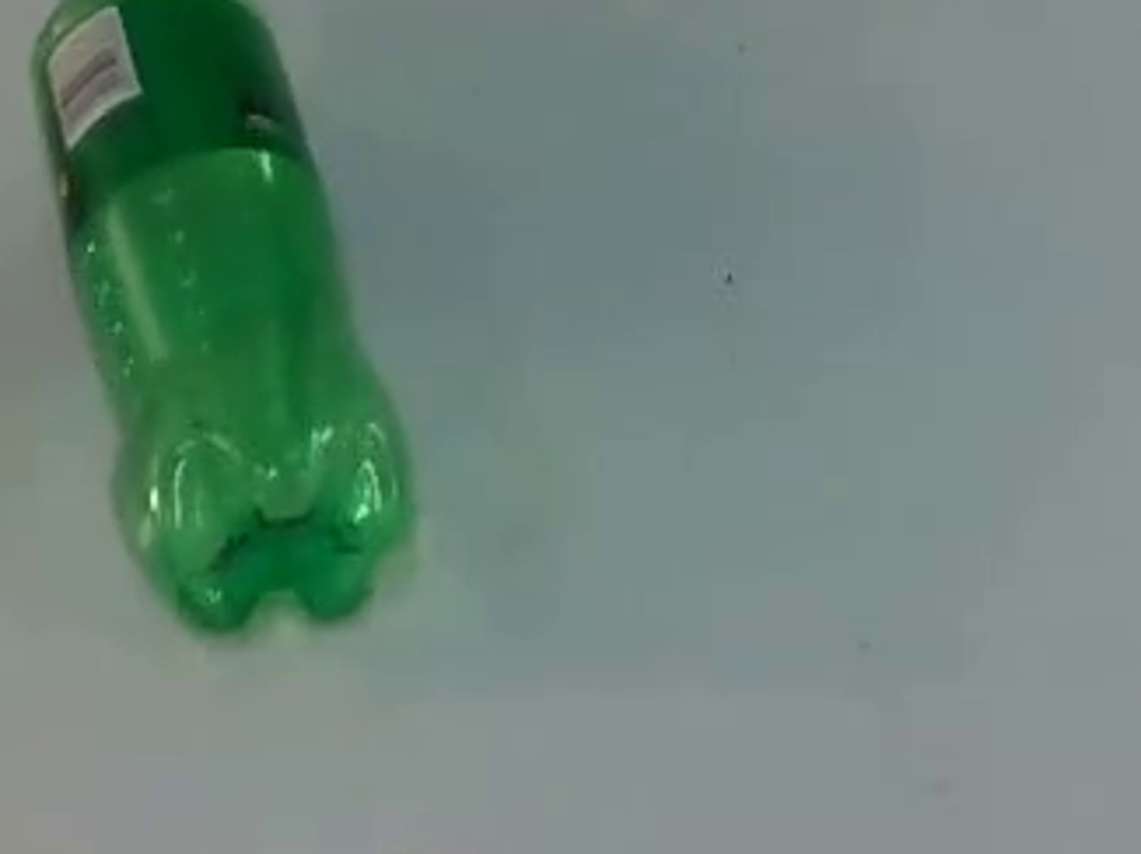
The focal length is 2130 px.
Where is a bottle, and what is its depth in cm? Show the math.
Location: (260, 484)
Edges: (72, 262), (326, 214)
Size in the image = √((326 − 72)² + (262 − 214)²) = 258 px
Actual size ≈ 5.6 cm
Distance from the camera = focal length × actual size / size in the image = 2130 × 5.6 / 258 = 46.2 cm
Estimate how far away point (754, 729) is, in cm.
44.7
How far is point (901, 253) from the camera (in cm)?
53.6
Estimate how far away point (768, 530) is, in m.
0.48
